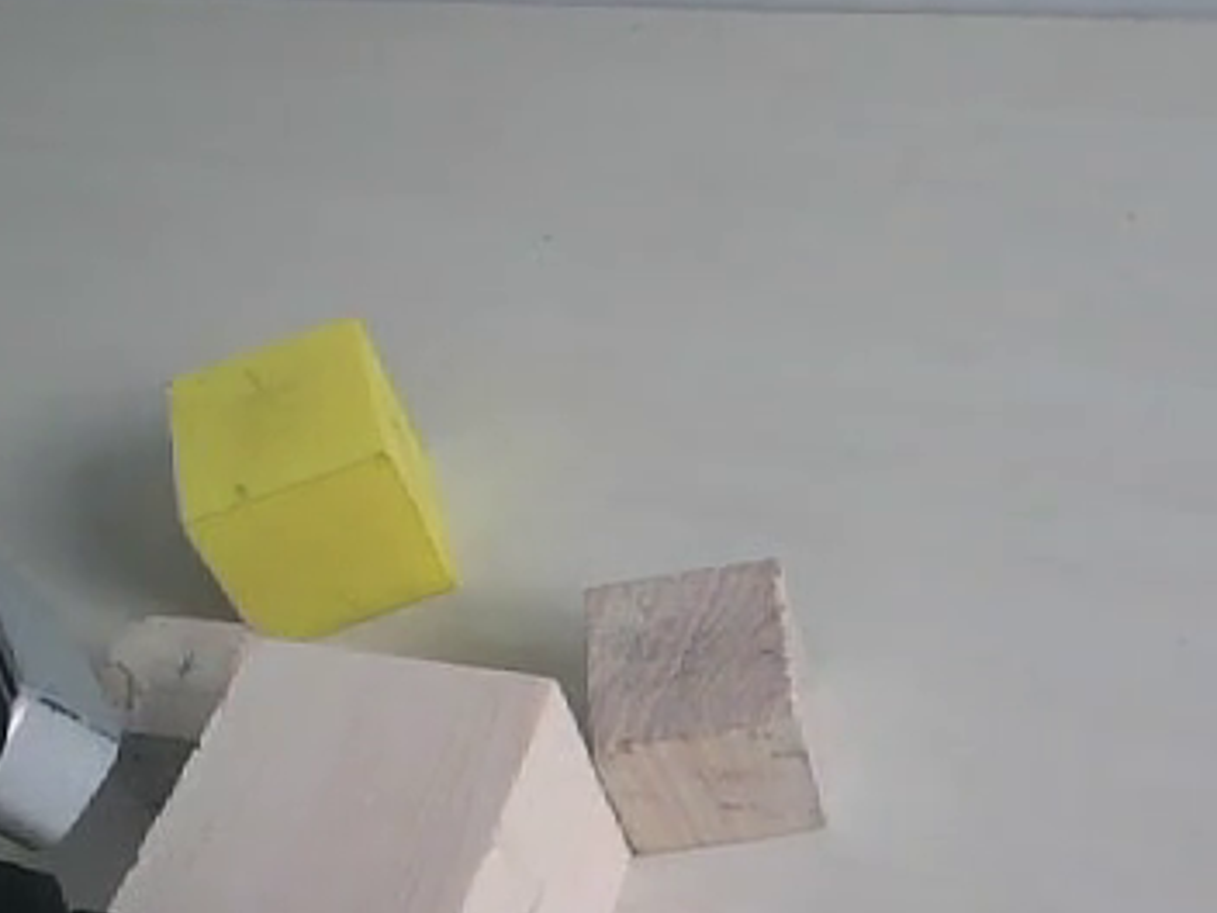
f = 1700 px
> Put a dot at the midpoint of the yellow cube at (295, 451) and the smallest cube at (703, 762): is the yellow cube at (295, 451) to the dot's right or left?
left
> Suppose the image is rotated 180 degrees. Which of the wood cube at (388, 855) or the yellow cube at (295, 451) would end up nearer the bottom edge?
the yellow cube
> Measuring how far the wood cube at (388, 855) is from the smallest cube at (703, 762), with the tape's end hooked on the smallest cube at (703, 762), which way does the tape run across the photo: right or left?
left
